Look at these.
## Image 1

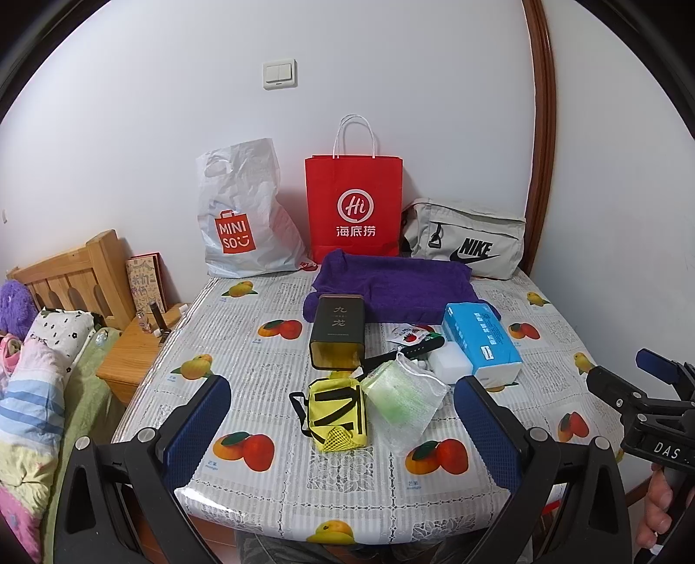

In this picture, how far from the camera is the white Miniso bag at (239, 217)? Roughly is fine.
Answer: ~52 cm
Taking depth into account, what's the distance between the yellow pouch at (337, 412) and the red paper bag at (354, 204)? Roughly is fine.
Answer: ~47 cm
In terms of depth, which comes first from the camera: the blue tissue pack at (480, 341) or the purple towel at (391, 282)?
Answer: The blue tissue pack
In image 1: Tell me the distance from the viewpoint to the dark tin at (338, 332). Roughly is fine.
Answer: ~39 cm
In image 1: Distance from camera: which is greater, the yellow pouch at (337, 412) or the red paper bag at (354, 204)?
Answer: The red paper bag
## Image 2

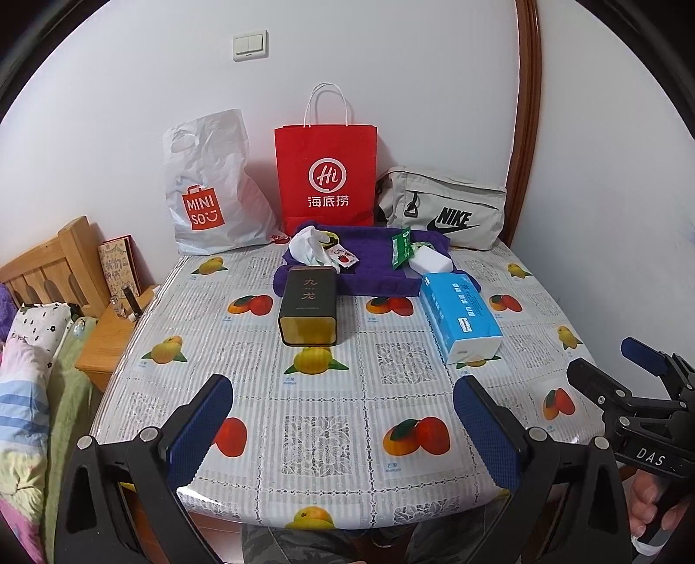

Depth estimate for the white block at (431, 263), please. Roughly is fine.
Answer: ~49 cm
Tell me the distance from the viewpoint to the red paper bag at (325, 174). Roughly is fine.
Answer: ~56 cm
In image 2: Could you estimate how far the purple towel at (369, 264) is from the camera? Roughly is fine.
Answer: ~55 cm
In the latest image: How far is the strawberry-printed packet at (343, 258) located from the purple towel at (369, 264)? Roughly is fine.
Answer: ~6 cm
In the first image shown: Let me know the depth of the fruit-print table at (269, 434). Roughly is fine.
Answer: ~31 cm
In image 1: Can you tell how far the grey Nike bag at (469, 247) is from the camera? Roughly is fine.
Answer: ~61 cm
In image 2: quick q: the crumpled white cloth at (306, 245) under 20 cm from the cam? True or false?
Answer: False
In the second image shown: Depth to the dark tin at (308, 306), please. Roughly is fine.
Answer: ~37 cm
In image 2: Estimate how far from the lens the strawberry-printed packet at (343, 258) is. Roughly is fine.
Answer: ~53 cm
